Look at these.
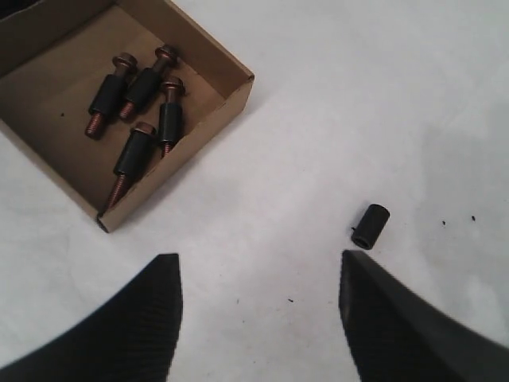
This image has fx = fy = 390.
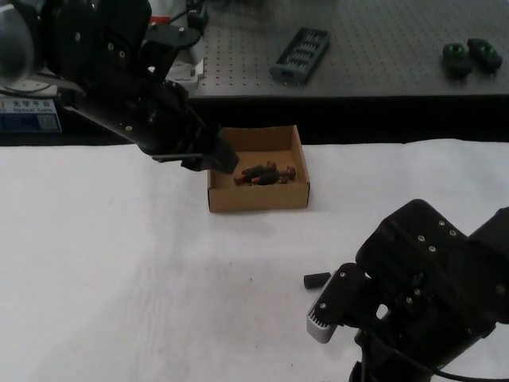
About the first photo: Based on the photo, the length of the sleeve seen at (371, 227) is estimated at 38 mm.
